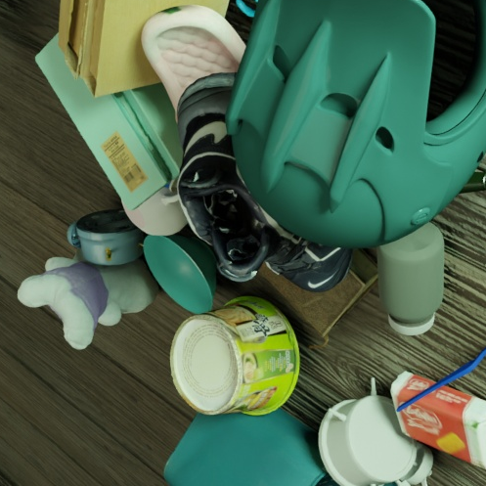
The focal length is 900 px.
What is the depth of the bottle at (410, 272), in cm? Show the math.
Edge pixels: (419, 227), (419, 335)
Actual size: about 9.8 cm
Size in the image = 335 - 227 = 108 px
Distance from the camera = focal length * actual size / size in the image = 900 * 9.8 / 108 = 81.7 cm
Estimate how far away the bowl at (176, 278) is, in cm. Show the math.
Edge pixels: (192, 237), (192, 313)
Actual size: about 9.6 cm
Size in the image = 313 - 237 = 76 px
Distance from the camera = focal length * actual size / size in the image = 900 * 9.6 / 76 = 113.7 cm
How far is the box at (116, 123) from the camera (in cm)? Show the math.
Edge pixels: (53, 37), (149, 197)
Actual size: about 18.8 cm
Size in the image = sqrt((149 - 53)^2 + (197 - 37)^2) = 187 px
Distance from the camera = focal length * actual size / size in the image = 900 * 18.8 / 187 = 90.5 cm
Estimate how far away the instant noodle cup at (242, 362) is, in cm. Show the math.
Edge pixels: (169, 355), (299, 355)
Actual size: about 15.6 cm
Size in the image = 299 - 169 = 130 px
Distance from the camera = focal length * actual size / size in the image = 900 * 15.6 / 130 = 108.0 cm
